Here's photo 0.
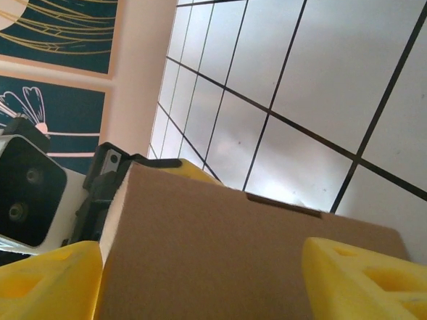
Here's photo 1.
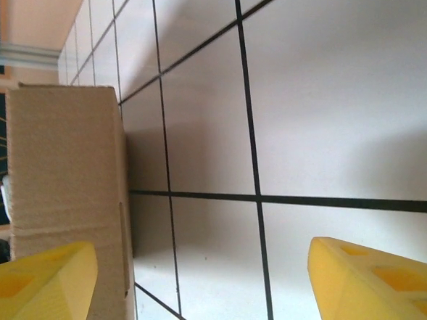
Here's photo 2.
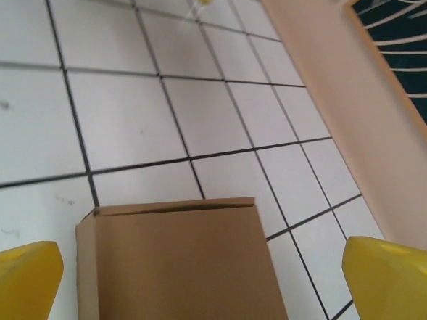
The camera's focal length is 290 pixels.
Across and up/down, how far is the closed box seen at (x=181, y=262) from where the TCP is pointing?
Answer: Left by 0.011m; down by 0.076m
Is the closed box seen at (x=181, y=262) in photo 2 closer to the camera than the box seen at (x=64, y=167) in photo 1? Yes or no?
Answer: No
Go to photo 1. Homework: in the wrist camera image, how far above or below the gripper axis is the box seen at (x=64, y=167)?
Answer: Up by 0.010m
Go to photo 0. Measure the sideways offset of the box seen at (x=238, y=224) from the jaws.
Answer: Right by 0.013m
